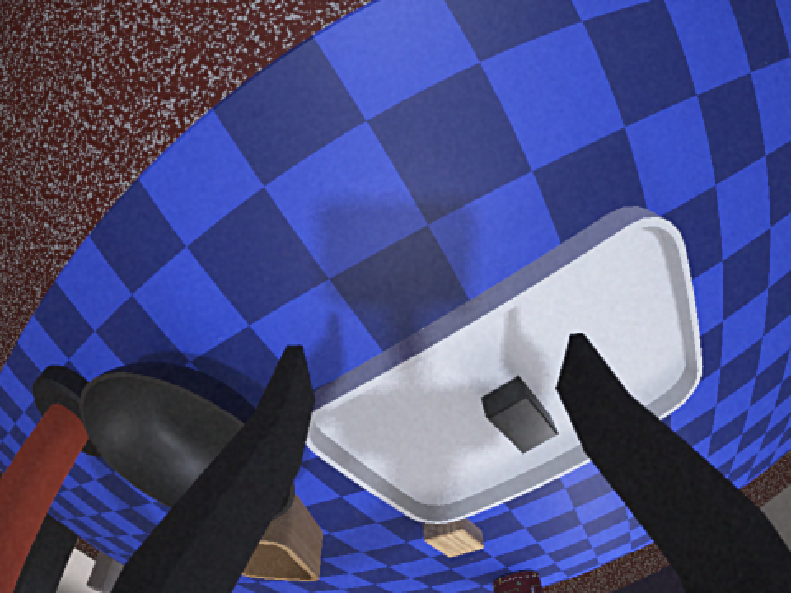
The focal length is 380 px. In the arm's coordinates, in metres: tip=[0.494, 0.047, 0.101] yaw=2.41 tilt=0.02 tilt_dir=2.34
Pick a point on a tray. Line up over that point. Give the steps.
Tray: pixel (437, 401)
Going straight down, the gripper lands at: (421, 268)
Offset right in the picture ≈ 0.009 m
Offset up in the picture ≈ -0.086 m
Picture right, in the arm's axes = (cos(yaw), sin(yaw)) = (cos(2.41), sin(2.41)) = (-0.744, 0.668)
Picture up, in the arm's axes = (-sin(yaw), cos(yaw)) = (-0.668, -0.744)
Move = offset right · picture right + offset up · picture up = 0.009 · (-0.744, 0.668) + (-0.086) · (-0.668, -0.744) = (0.051, 0.070) m
Goal = tip + move = (0.494, 0.047) + (0.051, 0.070) = (0.545, 0.117) m
Length of the move = √(0.051² + 0.070²) = 0.087 m
Lined up already (within 0.02 m)? 0.087 ≥ 0.02, so no
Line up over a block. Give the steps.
Block: pixel (519, 415)
Going straight down, the gripper lands at: (421, 268)
Offset right in the picture ≈ 0.055 m
Offset up in the picture ≈ -0.085 m
Picture right, in the arm's axes = (cos(yaw), sin(yaw)) = (cos(2.41), sin(2.41)) = (-0.744, 0.668)
Picture up, in the arm's axes = (-sin(yaw), cos(yaw)) = (-0.668, -0.744)
Move = offset right · picture right + offset up · picture up = 0.055 · (-0.744, 0.668) + (-0.085) · (-0.668, -0.744) = (0.016, 0.100) m
Goal = tip + move = (0.494, 0.047) + (0.016, 0.100) = (0.510, 0.147) m
Length of the move = √(0.016² + 0.100²) = 0.101 m
Lined up already (within 0.02 m)? 0.101 ≥ 0.02, so no
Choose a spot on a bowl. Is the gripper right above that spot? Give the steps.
Bowl: pixel (163, 425)
Going straight down, the gripper lands at: (421, 268)
Offset right in the picture ≈ -0.187 m
Offset up in the picture ≈ -0.110 m
Picture right, in the arm's axes = (cos(yaw), sin(yaw)) = (cos(2.41), sin(2.41)) = (-0.744, 0.668)
Picture up, in the arm's axes = (-sin(yaw), cos(yaw)) = (-0.668, -0.744)
Move = offset right · picture right + offset up · picture up = -0.187 · (-0.744, 0.668) + (-0.110) · (-0.668, -0.744) = (0.213, -0.043) m
Goal = tip + move = (0.494, 0.047) + (0.213, -0.043) = (0.707, 0.004) m
Length of the move = √(0.213² + (-0.043)²) = 0.217 m
Lined up (within 0.02 m)? 0.217 ≥ 0.02, so no
